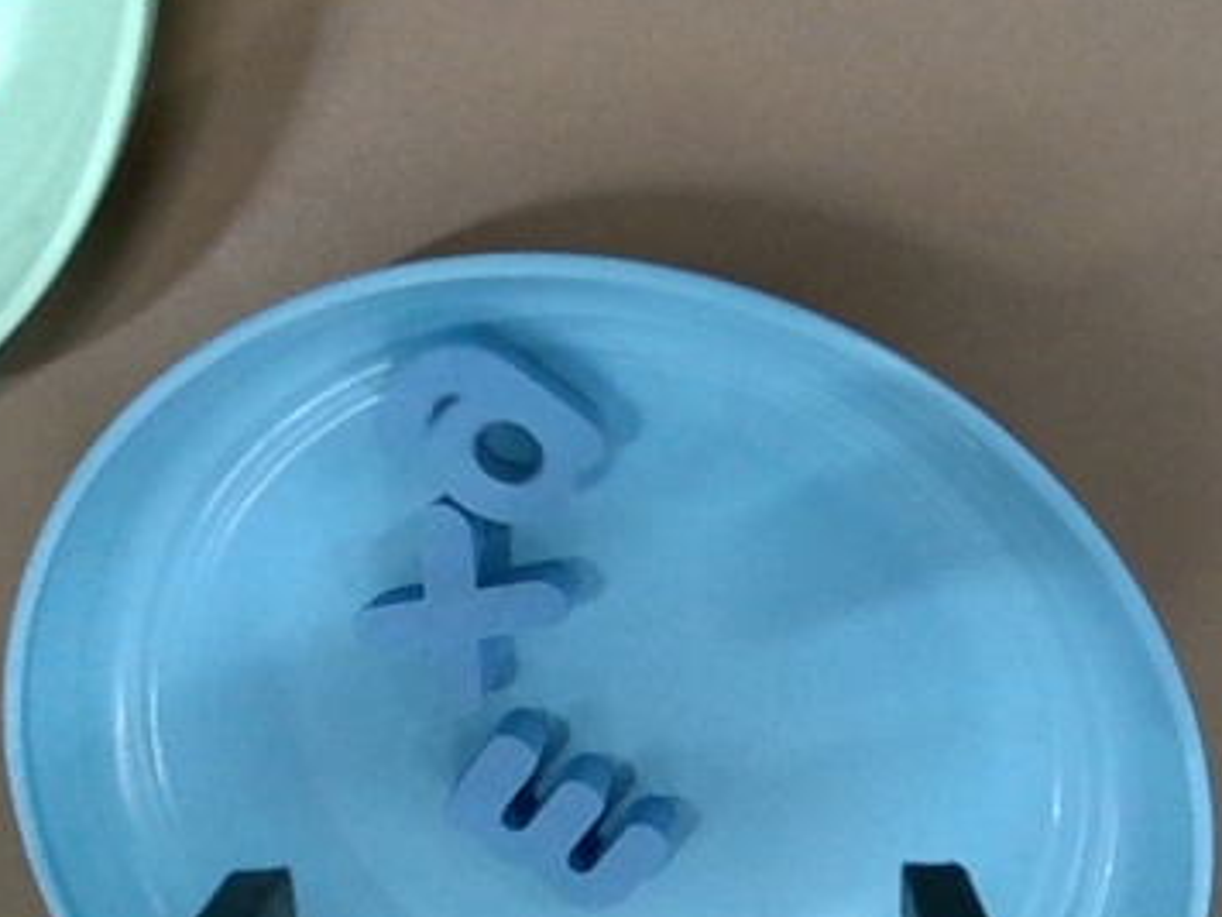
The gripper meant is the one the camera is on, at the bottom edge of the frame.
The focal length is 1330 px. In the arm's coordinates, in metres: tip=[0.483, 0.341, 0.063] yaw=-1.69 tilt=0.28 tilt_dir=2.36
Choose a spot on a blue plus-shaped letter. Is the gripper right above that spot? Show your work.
Blue plus-shaped letter: pixel (461, 623)
Going straight down, the gripper lands at: (683, 657)
Gap right in the picture ≈ -0.037 m
Gap up in the picture ≈ 0.006 m
Picture right, in the arm's axes = (cos(yaw), sin(yaw)) = (cos(-1.69), sin(-1.69)) = (-0.119, -0.993)
Picture up, in the arm's axes = (-sin(yaw), cos(yaw)) = (0.993, -0.119)
Move = gap right · picture right + gap up · picture up = -0.037 · (-0.119, -0.993) + 0.006 · (0.993, -0.119) = (0.010, 0.036) m
Goal = tip + move = (0.483, 0.341) + (0.010, 0.036) = (0.493, 0.377) m
Length of the move = √(0.010² + 0.036²) = 0.037 m
Lined up (within 0.02 m)? 0.037 ≥ 0.02, so no
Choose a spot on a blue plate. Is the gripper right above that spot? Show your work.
Blue plate: pixel (852, 640)
Going straight down, the gripper lands at: (683, 657)
Gap right in the picture ≈ 0.028 m
Gap up in the picture ≈ 0.005 m
Picture right, in the arm's axes = (cos(yaw), sin(yaw)) = (cos(-1.69), sin(-1.69)) = (-0.119, -0.993)
Picture up, in the arm's axes = (-sin(yaw), cos(yaw)) = (0.993, -0.119)
Move = gap right · picture right + gap up · picture up = 0.028 · (-0.119, -0.993) + 0.005 · (0.993, -0.119) = (0.002, -0.028) m
Goal = tip + move = (0.483, 0.341) + (0.002, -0.028) = (0.485, 0.313) m
Length of the move = √(0.002² + (-0.028)²) = 0.028 m
Lined up (within 0.02 m)? 0.028 ≥ 0.02, so no
